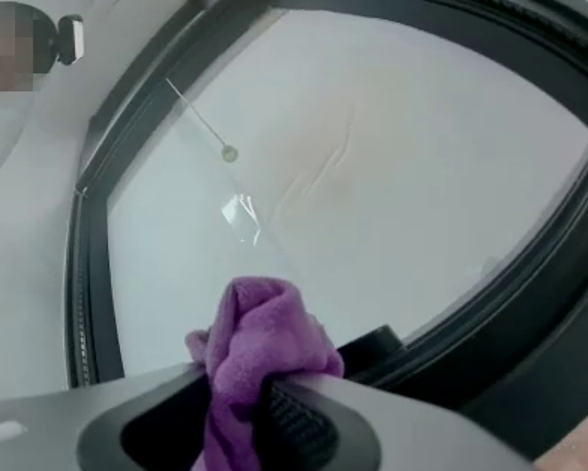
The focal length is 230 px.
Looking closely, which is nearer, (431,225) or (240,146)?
(431,225)

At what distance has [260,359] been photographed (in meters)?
0.080

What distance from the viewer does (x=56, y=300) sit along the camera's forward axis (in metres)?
0.336

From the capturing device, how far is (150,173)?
0.505 meters

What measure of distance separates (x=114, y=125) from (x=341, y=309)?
2.441ft

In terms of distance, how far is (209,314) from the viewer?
30.4 cm

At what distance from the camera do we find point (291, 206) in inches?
12.30

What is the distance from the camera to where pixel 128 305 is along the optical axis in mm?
380

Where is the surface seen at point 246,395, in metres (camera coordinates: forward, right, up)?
(0.077, -0.016, -0.064)

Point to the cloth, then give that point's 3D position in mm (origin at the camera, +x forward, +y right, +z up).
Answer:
(255, 365), at (79, -13, -50)

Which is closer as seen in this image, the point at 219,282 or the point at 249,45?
the point at 219,282

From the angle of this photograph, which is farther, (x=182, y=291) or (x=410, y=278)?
(x=182, y=291)

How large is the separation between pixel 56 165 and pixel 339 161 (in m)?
1.019

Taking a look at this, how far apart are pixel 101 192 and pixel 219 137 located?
0.516m

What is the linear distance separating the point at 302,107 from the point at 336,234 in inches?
9.08

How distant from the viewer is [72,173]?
0.627 metres

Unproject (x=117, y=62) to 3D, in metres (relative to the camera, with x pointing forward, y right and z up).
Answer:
(0.930, -0.995, 1.113)

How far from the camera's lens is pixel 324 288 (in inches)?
10.21
